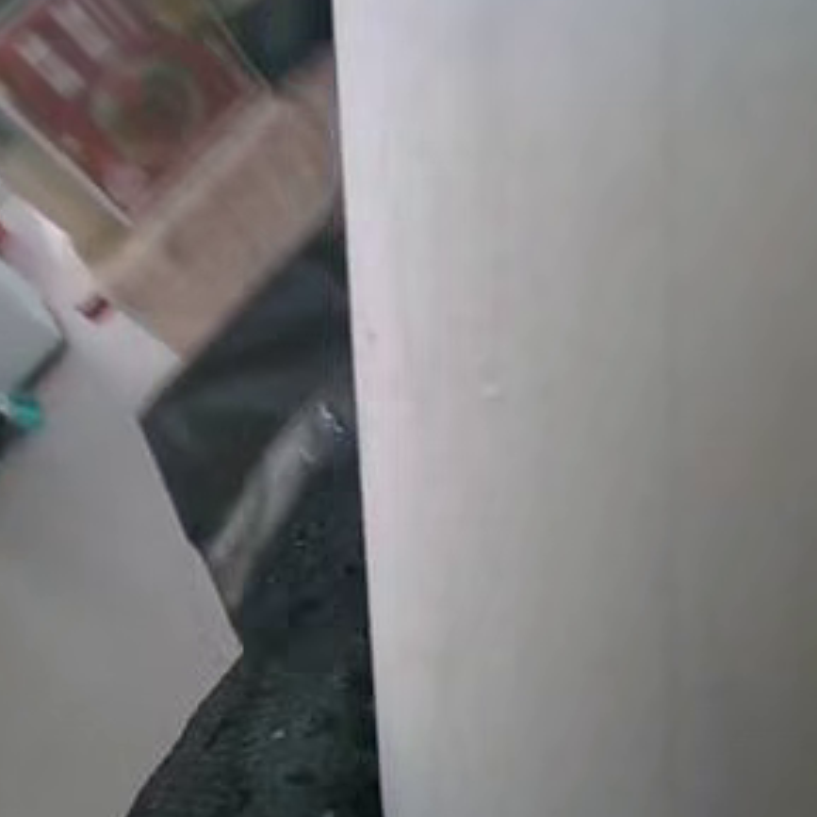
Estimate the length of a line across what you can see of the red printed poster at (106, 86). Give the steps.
True span: about 17.2 cm
Edge pixels: (42, 140), (205, 4)
Span in pixels = sqrt((205 - 42)^2 + (140 - 4)^2) = 212 px
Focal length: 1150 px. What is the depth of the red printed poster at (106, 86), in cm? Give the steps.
Depth = focal length * true span / span in pixels = 1150 * 17.2 / 212 = 93.3 cm
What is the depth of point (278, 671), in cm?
6.6
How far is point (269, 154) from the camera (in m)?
0.971
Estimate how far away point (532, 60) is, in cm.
5.3
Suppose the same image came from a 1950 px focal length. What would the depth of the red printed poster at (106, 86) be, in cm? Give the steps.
Depth = focal length * true span / span in pixels = 1950 * 17.2 / 212 = 158.2 cm
